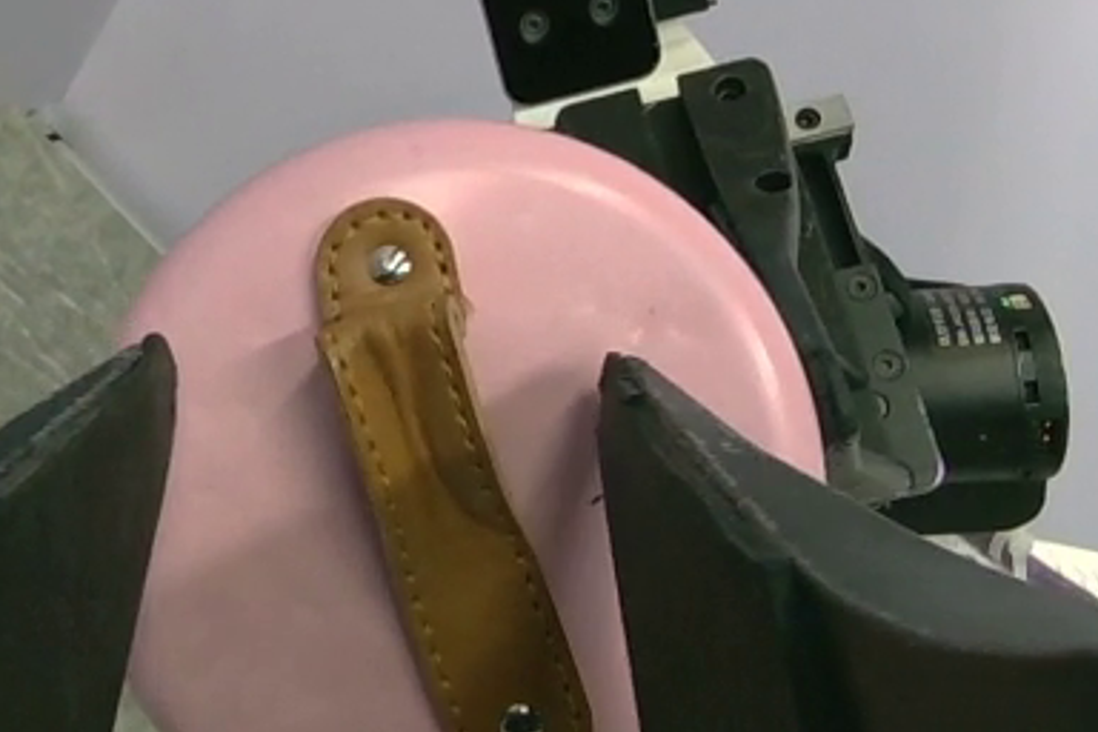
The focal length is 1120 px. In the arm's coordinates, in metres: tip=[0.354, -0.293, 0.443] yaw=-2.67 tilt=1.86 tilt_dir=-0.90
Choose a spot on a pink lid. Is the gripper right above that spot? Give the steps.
Pink lid: at (275, 676)
Spot straight below the gripper: (383, 374)
Offset right in the picture ≈ 0.007 m (measured parallel to the ground, though from here the point appears left of the landing spot)
Offset up in the picture ≈ -0.023 m
Picture right, in the arm's axes = (cos(yaw), sin(yaw)) = (cos(-2.67), sin(-2.67)) = (-0.891, -0.454)
Picture up, in the arm's axes = (-sin(yaw), cos(yaw)) = (0.454, -0.891)
Move = offset right · picture right + offset up · picture up = 0.007 · (-0.891, -0.454) + (-0.023) · (0.454, -0.891) = (-0.017, 0.017) m
Target = tip + move = (0.354, -0.293) + (-0.017, 0.017) = (0.337, -0.276) m
Length of the move = √((-0.017)² + 0.017²) = 0.024 m
Lined up (within 0.02 m)? 0.024 ≥ 0.02, so no
